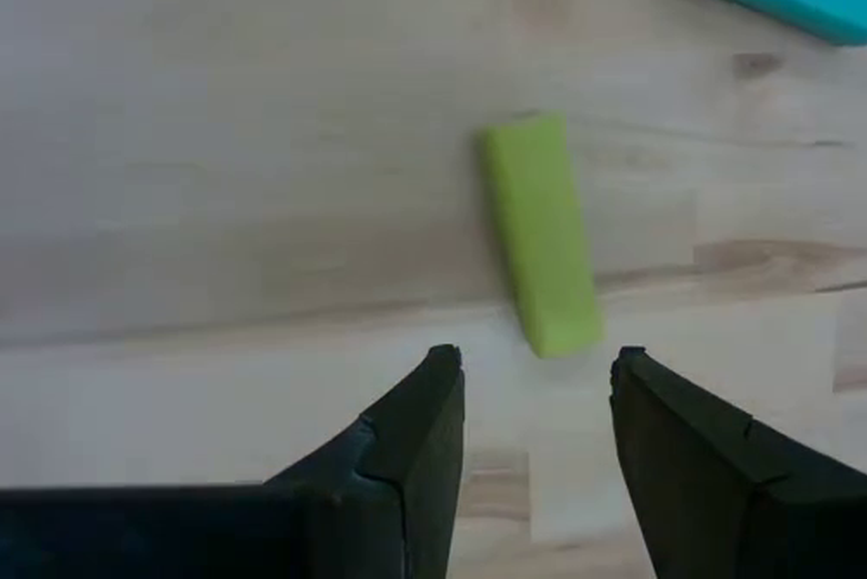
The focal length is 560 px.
Question: how long the yellow-green block located at (524, 144) in real life
No need to be exact.
Answer: 0.08 m

Question: Could you tell me whether the yellow-green block located at (524, 144) would fit into a gap 0.01 m wide? True or false?
Answer: false

